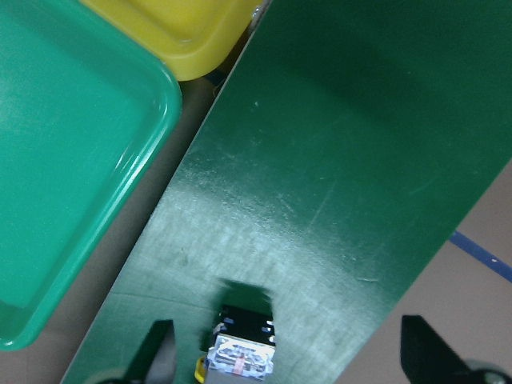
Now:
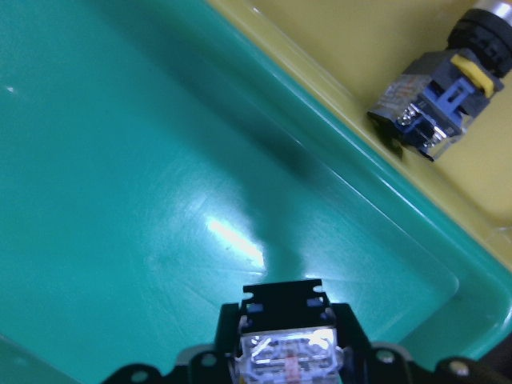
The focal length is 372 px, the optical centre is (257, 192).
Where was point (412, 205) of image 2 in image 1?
out of view
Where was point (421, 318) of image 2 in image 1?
[132, 133]
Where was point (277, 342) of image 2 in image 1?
moved
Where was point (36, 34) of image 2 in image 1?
out of view
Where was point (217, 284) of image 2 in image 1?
out of view
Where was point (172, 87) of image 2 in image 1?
out of view
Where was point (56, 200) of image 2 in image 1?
out of view
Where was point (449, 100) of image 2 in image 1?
out of view
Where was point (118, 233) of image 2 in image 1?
out of view
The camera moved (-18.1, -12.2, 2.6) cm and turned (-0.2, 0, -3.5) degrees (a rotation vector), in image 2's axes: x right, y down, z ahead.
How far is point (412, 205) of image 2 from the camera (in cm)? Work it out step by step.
Match in image 1: out of view, so can't triangulate
Depth ≈ 17.2 cm
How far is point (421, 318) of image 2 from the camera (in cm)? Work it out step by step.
Match in image 1: (132, 133)
Lens distortion: small
Without the rotation = (132, 133) rotated by (0.2, 0, 3.5) degrees = (136, 124)
Shift in x = 136 - 421 = -285 px
Pixels from centre = 136 - 257 = -121 px
Depth = (focal length · move right - pixels from centre · move ahead) / shift = (372 · (-18.1) - (-121) · 2.6) / (-285) = (-6733.2 - (-314.6)) / (-285) = -6418.6 / (-285) = 22.5 cm
